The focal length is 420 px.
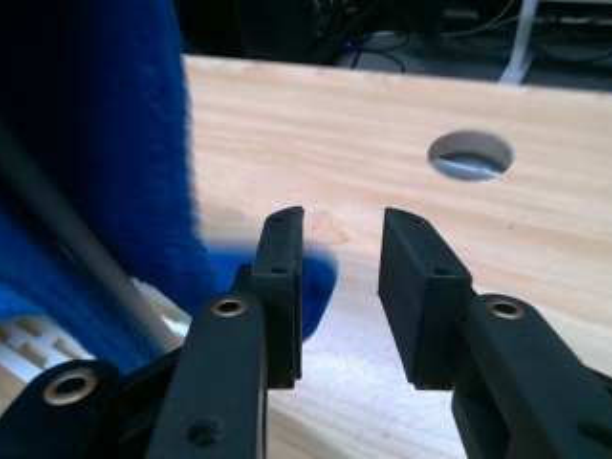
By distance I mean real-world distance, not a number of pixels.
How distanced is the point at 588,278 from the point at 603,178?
0.233ft

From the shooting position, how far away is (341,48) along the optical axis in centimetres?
163.0

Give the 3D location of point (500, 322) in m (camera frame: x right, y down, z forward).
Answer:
(0.032, 0.015, 0.067)

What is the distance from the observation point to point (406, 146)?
0.272 metres

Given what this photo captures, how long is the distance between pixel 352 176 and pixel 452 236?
0.074 meters

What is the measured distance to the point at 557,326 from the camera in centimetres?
17.5

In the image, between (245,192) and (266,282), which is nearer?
(266,282)

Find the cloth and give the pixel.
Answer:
(48, 144)

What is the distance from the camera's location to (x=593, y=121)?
0.839ft

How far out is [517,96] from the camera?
287 millimetres

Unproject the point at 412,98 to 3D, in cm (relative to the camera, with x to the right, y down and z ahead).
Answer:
(7.9, -9.7, 30.8)

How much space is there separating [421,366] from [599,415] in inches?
1.35

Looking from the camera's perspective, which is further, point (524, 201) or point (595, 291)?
point (524, 201)

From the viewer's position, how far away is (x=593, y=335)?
170 millimetres

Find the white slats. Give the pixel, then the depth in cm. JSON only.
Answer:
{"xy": [4, 345], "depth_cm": 21.1}

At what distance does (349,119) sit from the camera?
304 mm

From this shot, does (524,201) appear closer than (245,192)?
Yes

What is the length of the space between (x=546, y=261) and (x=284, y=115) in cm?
21.0

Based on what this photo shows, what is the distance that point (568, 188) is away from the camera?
224mm
